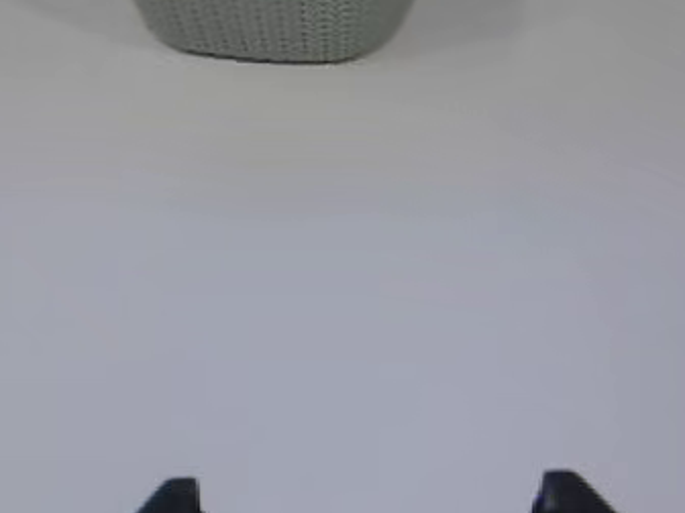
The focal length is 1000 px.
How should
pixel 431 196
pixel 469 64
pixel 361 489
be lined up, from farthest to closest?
pixel 469 64 → pixel 431 196 → pixel 361 489

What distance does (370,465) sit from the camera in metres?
0.370

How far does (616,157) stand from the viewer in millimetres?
469

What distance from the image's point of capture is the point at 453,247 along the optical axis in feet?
1.432

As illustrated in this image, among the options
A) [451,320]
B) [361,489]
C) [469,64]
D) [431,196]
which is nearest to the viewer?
[361,489]

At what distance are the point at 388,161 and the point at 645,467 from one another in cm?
18.4

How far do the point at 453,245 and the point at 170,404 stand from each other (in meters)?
0.140

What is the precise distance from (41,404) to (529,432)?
0.188m

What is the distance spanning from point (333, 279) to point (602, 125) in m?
0.160

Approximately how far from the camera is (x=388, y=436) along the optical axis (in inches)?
14.89

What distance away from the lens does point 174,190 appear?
1.511 ft

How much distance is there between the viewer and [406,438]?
377 millimetres

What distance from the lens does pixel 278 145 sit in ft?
1.568

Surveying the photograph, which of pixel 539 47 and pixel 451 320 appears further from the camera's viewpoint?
pixel 539 47

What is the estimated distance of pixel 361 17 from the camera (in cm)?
49.2

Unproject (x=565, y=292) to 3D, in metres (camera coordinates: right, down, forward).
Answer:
(0.094, 0.015, 0.420)

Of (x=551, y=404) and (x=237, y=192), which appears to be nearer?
(x=551, y=404)

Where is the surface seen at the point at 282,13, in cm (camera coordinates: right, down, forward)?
(-2.8, -11.6, 48.3)

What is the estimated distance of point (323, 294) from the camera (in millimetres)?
421

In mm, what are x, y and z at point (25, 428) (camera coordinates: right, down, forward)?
(-120, 66, 382)

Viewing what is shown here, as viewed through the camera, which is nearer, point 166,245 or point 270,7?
point 166,245

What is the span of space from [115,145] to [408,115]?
0.463ft

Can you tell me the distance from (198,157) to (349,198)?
76 millimetres
